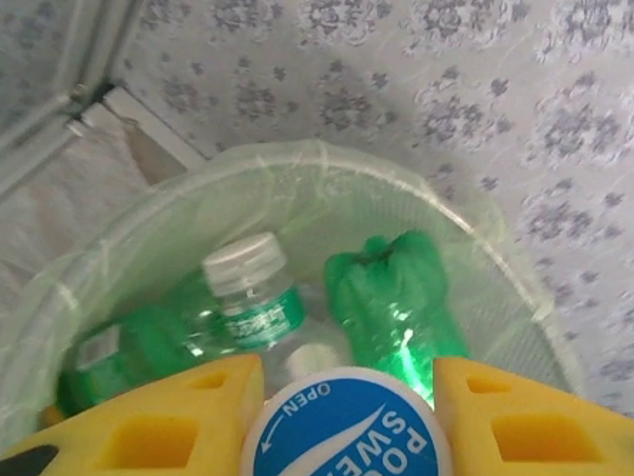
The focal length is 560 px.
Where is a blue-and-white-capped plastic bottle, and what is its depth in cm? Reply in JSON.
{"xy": [347, 462], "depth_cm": 7.1}
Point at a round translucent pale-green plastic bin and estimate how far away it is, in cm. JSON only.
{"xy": [303, 159], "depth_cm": 24.8}
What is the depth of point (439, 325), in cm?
27.4
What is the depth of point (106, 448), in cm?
6.6
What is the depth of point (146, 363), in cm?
30.7
